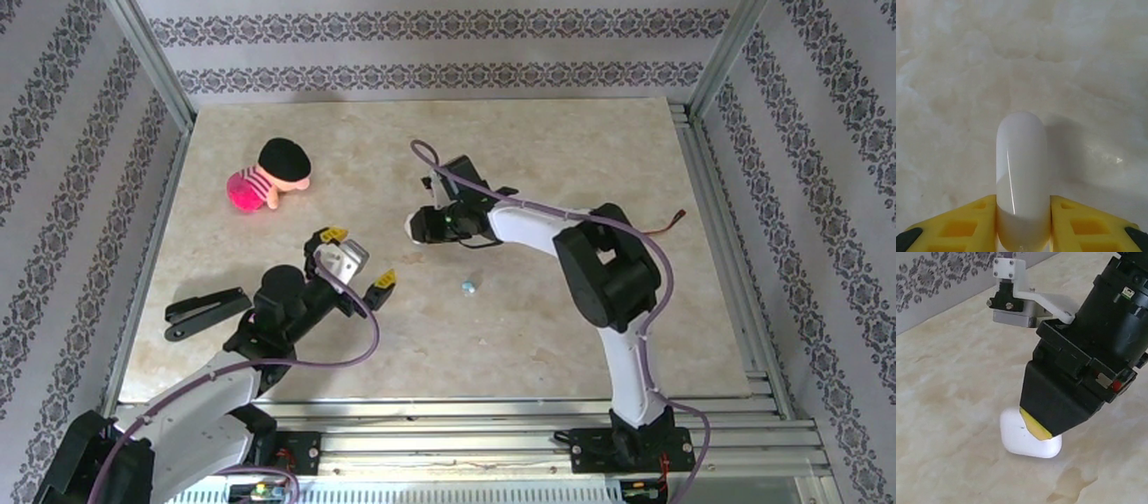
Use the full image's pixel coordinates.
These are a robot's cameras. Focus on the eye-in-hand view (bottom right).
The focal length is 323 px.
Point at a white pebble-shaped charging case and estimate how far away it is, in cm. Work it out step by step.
Location: (1028, 442)
Opposite edges: (999, 422), (1055, 455)
Apparent size = sqrt((1055 - 999)**2 + (455 - 422)**2) = 65 px
Actual size ~ 5.9 cm
Distance = focal length * actual size / apparent size = 323 * 5.9 / 65 = 29.3 cm
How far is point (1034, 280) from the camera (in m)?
0.620
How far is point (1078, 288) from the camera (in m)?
0.556
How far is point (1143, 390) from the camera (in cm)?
33.9
